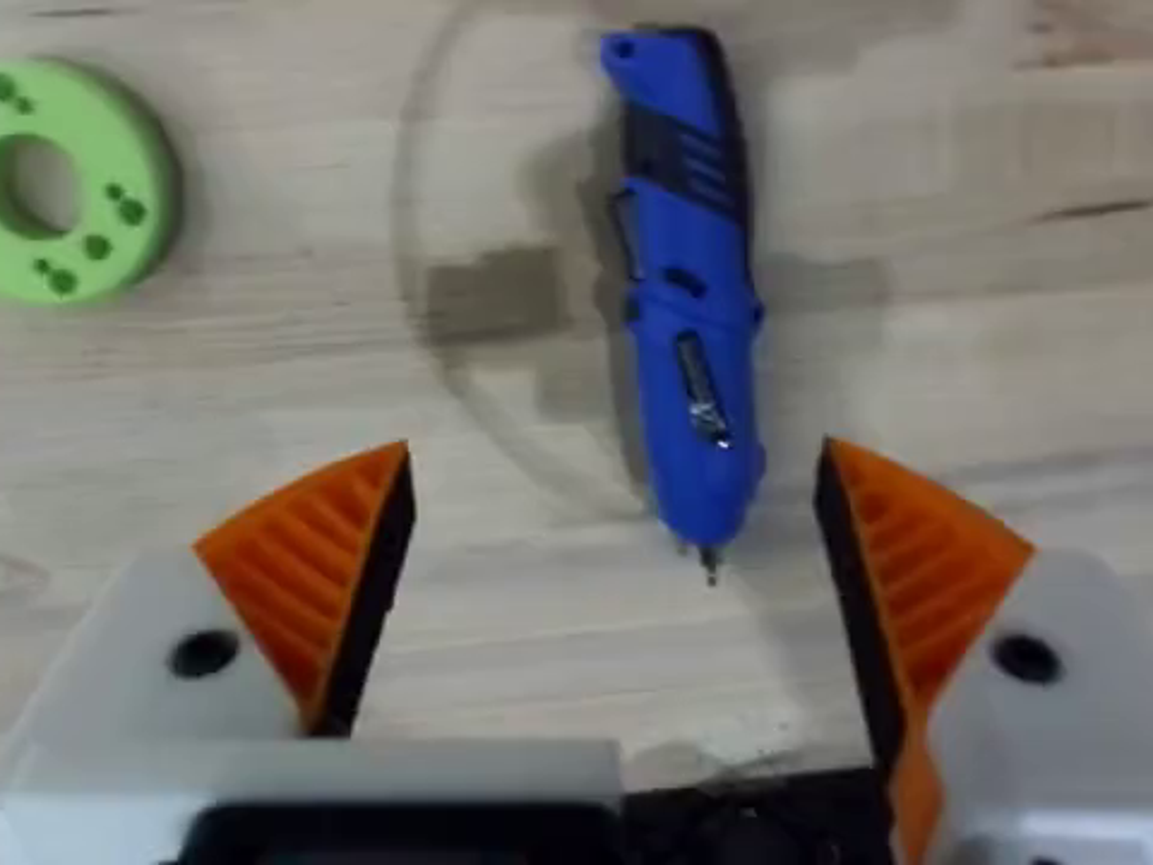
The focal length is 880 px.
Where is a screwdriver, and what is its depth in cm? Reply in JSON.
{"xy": [680, 265], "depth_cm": 32.5}
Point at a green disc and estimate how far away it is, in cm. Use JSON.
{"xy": [42, 179], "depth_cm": 33.5}
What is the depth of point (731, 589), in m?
0.414
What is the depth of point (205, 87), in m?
0.331
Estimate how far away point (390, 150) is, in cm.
34.2
